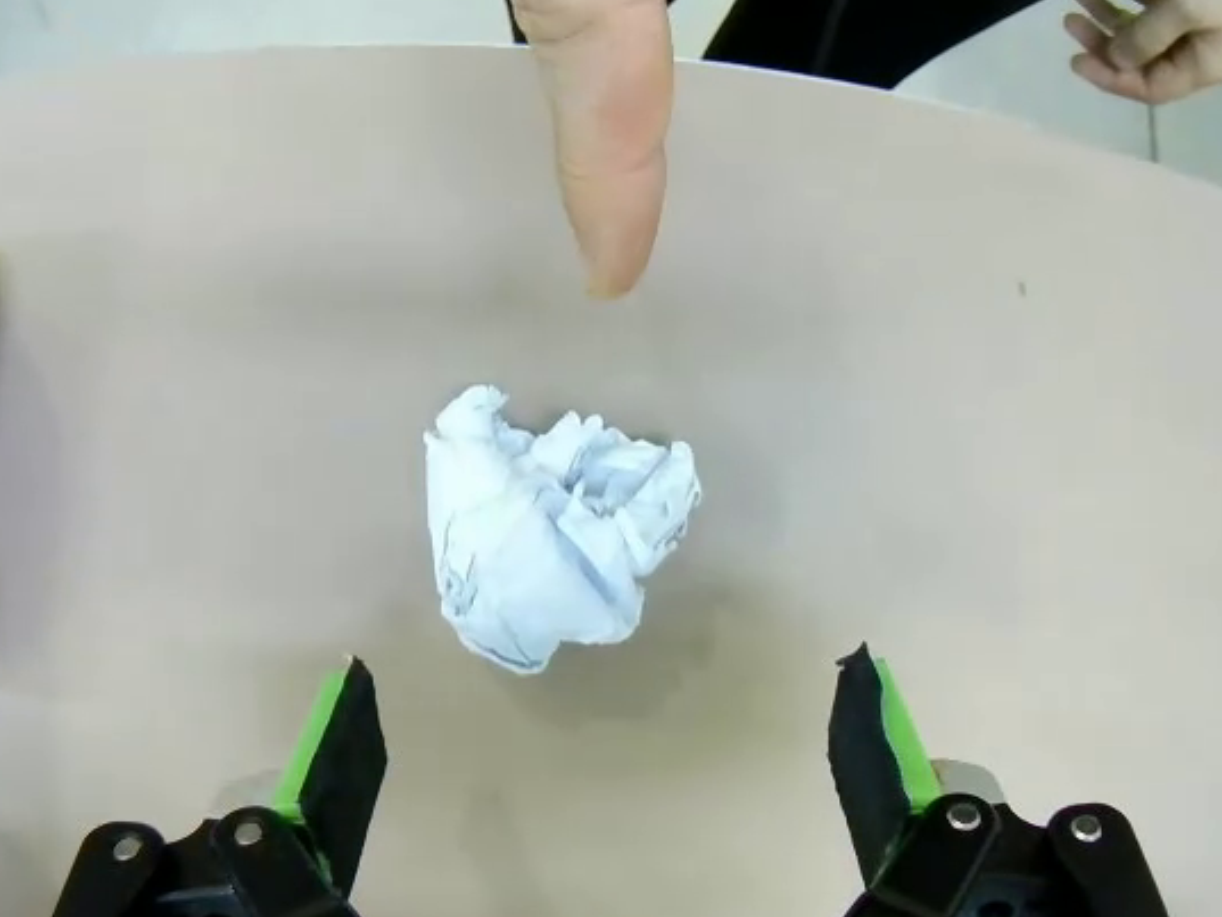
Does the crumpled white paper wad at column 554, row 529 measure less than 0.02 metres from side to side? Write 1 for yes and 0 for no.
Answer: 0
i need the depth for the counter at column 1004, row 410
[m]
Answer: 0.183
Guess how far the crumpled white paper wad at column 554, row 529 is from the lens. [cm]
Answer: 16.0
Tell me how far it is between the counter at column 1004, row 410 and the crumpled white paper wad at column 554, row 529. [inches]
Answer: 4.6
